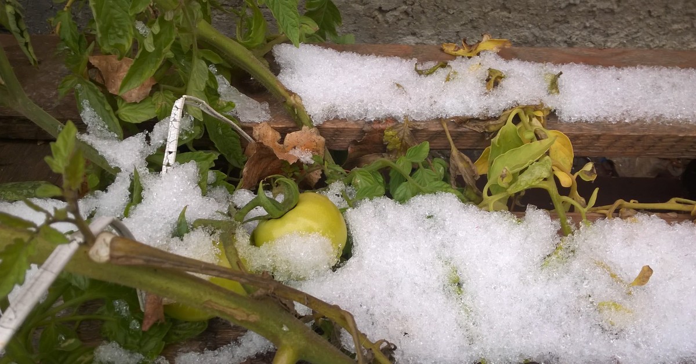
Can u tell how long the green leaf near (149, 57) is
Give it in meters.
approximately 0.059 meters
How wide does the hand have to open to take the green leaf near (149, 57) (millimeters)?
approximately 32 millimeters
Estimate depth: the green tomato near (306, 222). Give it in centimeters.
approximately 38.3 centimeters
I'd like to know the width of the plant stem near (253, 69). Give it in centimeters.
approximately 1.3 centimeters
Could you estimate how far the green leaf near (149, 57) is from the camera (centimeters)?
approximately 39.8 centimeters
